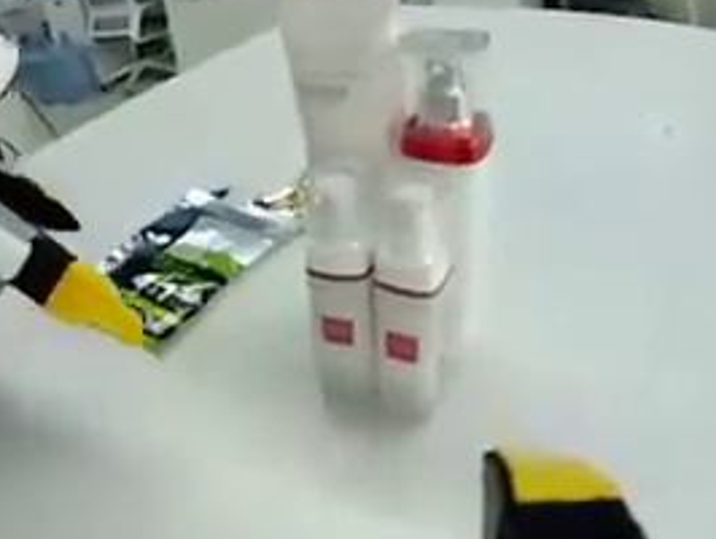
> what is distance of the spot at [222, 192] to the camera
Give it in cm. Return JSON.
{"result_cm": 47.4}
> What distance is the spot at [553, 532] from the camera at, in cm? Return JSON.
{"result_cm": 8.6}
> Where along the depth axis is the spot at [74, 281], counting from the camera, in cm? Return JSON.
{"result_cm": 22.8}
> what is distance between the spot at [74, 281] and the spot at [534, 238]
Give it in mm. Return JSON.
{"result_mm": 299}
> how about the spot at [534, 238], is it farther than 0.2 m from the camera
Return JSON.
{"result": true}
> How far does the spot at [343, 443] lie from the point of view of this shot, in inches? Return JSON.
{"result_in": 10.3}
